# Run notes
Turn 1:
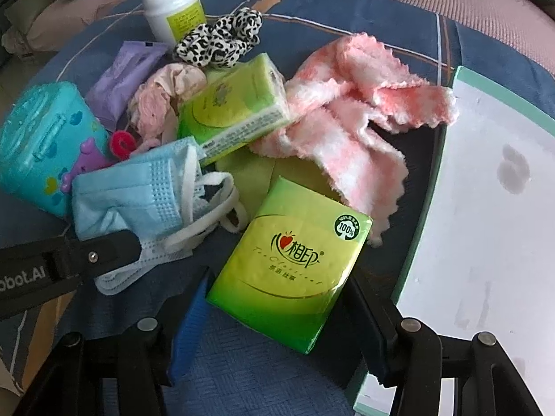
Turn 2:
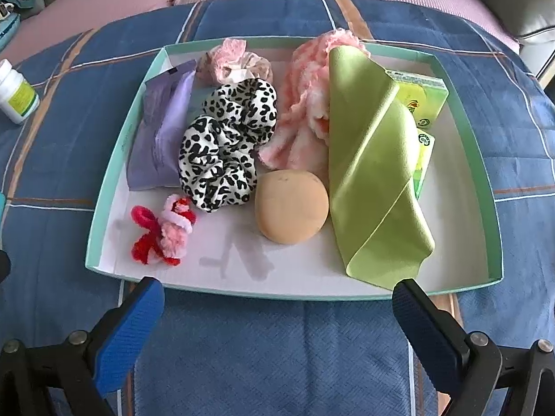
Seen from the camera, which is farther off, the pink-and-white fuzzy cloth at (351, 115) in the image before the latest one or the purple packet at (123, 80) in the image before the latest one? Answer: the purple packet
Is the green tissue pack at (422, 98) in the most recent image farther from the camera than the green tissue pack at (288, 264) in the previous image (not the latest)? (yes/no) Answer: yes
